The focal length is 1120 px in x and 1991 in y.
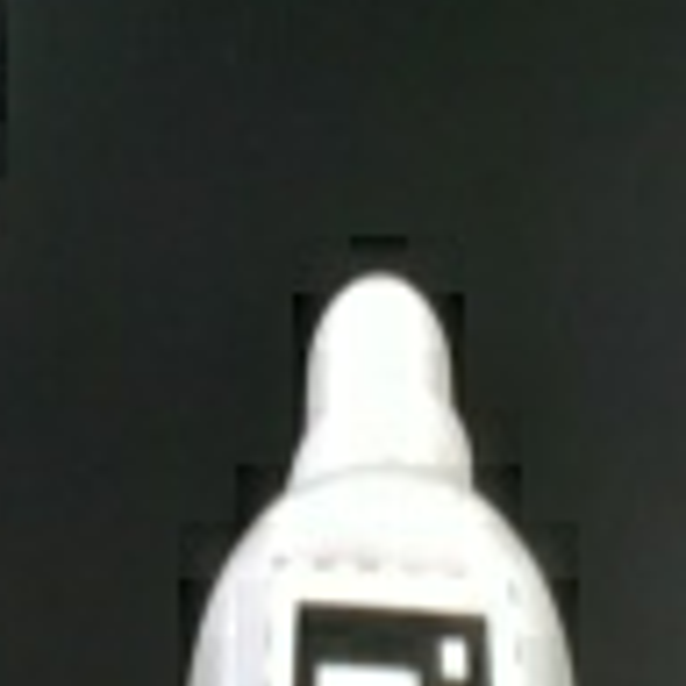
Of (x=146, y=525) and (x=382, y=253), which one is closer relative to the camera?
(x=146, y=525)

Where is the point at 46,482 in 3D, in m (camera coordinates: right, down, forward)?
(-0.044, 0.012, 0.168)

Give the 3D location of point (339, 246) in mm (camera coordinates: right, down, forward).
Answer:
(-1, -9, 192)

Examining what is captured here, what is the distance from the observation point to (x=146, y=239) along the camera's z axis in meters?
0.189

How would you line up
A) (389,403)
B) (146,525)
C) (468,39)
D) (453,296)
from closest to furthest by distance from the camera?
(389,403), (146,525), (453,296), (468,39)

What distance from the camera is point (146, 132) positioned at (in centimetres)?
19.8

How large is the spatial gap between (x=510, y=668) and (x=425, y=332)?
4.3cm

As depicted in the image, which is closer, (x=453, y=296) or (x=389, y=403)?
(x=389, y=403)

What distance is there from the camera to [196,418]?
0.175 meters

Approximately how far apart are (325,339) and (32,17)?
8.4 centimetres

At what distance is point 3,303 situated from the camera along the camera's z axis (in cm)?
18.1

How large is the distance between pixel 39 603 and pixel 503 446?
0.072 m

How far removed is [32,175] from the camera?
0.192 metres

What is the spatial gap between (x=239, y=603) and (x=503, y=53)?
115mm

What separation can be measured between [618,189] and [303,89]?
0.057m

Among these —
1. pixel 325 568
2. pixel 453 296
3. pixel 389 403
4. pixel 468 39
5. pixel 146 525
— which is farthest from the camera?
pixel 468 39

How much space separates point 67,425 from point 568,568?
0.253 ft

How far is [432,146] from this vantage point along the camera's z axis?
203 mm

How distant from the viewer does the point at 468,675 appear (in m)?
0.110

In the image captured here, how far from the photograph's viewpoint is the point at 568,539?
0.563 ft

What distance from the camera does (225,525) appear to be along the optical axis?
0.168 meters

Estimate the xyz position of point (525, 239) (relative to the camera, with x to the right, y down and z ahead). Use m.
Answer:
(0.032, -0.010, 0.196)

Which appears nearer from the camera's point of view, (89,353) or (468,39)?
(89,353)
